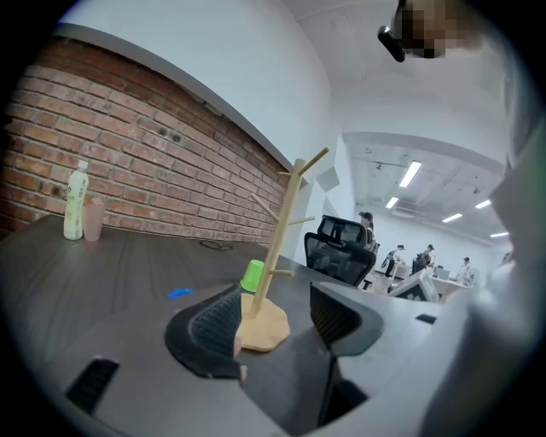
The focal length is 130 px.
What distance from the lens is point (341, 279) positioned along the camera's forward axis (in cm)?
82.5

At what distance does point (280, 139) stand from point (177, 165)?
63.2 centimetres

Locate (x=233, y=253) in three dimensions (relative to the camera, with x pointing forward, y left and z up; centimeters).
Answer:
(61.1, 20.5, -17.6)

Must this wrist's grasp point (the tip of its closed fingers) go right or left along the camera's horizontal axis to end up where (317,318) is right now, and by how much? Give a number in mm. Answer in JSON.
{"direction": "right", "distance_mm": 29}

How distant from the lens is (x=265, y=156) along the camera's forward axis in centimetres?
90.0

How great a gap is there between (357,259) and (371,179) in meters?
3.89

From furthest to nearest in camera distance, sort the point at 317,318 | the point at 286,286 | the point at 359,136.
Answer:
the point at 359,136, the point at 286,286, the point at 317,318

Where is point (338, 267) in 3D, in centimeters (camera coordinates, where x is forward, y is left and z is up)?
(82.2, -45.0, -34.7)

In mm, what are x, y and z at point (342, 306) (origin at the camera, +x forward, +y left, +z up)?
(66, -43, -56)

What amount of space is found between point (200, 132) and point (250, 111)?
10.98 inches

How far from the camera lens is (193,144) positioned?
514 mm

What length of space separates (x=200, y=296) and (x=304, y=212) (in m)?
1.18

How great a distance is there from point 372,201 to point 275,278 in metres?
6.11

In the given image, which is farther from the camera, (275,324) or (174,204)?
(174,204)

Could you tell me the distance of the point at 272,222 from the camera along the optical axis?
44.54 inches

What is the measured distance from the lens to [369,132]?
1021 mm

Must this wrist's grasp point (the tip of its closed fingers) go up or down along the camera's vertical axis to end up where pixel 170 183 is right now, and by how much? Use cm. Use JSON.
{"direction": "up", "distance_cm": 21.5}

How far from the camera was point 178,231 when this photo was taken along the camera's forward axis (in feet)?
1.81

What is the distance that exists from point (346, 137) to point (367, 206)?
499.4 cm

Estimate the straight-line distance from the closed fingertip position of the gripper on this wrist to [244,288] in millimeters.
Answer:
294

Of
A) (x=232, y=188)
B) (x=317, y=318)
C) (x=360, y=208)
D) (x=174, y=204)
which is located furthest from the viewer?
(x=360, y=208)

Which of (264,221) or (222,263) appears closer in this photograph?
(222,263)

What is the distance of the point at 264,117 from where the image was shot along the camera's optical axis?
2.091ft

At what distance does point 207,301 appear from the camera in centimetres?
6.9

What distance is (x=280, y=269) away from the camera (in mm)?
592

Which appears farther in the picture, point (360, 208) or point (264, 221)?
point (360, 208)

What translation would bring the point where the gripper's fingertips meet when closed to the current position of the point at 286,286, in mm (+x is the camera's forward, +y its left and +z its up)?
(322, -34, -192)
